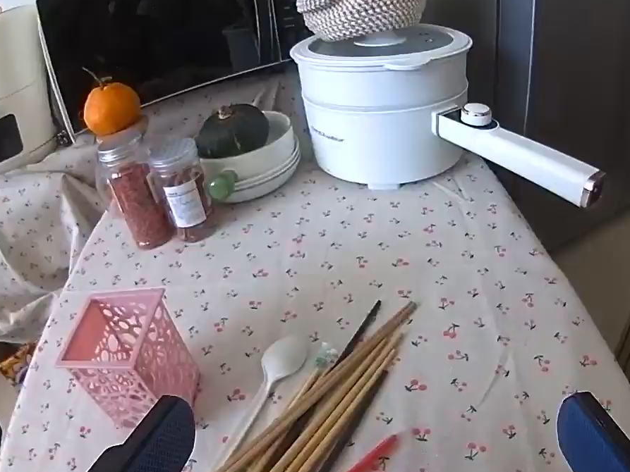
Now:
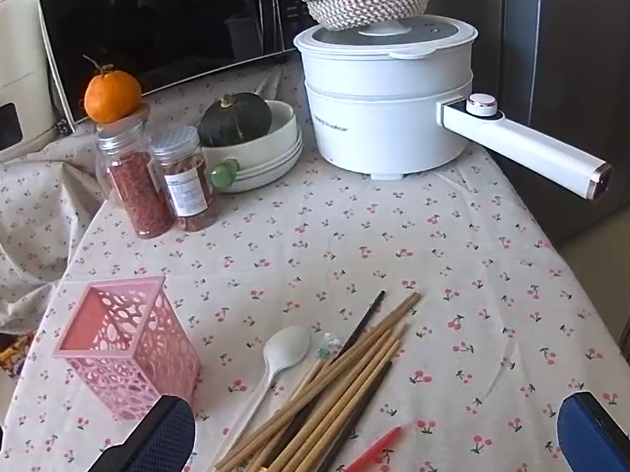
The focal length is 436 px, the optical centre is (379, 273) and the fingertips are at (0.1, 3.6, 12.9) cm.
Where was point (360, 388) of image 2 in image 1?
[356, 397]
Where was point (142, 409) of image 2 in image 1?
[142, 415]
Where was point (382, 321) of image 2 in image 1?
[378, 330]
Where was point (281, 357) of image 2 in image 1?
[278, 366]
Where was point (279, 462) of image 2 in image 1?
[277, 469]
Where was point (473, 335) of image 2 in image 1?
[468, 344]
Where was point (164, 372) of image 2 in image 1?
[164, 382]
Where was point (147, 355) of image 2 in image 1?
[147, 365]
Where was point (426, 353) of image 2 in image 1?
[421, 361]
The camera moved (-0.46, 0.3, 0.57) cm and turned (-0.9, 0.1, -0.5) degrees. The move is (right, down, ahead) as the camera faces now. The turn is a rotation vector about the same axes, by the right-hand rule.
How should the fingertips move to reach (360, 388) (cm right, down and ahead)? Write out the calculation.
Match in image 1: (356, 397)
Lens distortion: small
Corrected for the turn = (356, 397) rotated by (0.9, -0.1, 0.5) degrees = (354, 389)
Disparity in x = 354 − 360 = -6 px, too small to triangulate
Depth ≈ 32.8 cm
Right of the camera ≈ -1.5 cm
Down from the camera ≈ 8.9 cm
From the fingertips = (right, down, depth) − fingertips = (-1.5, 8.9, 32.8) − (0.1, 3.6, 12.9) = (-1.6, 5.3, 19.9) cm
Between the fingers? no
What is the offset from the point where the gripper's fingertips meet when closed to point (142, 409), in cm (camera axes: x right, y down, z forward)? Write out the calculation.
Match in image 1: (142, 415)
Lens distortion: too large to triangulate
Depth ≈ 29.1 cm
Right of the camera ≈ -18.5 cm
Down from the camera ≈ 10.6 cm
From the fingertips = (right, down, depth) − fingertips = (-18.5, 10.6, 29.1) − (0.1, 3.6, 12.9) = (-18.6, 7.0, 16.2) cm
Between the fingers? no
